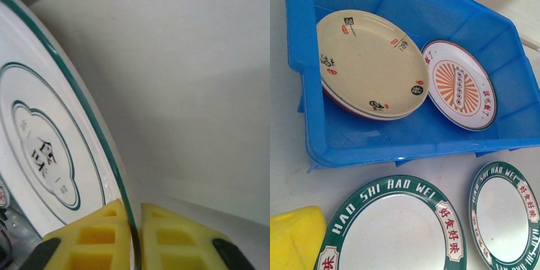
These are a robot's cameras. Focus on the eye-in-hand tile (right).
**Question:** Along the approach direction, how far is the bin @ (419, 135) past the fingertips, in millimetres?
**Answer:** I'd say 219 millimetres.

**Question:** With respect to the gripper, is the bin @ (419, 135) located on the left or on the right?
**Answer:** I'm going with left.

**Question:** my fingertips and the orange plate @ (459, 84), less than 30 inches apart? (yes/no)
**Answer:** Yes

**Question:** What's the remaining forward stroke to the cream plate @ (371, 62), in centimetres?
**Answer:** 23.1 centimetres more.

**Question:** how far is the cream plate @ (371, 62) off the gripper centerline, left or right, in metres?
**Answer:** 0.081 metres to the left, approximately.

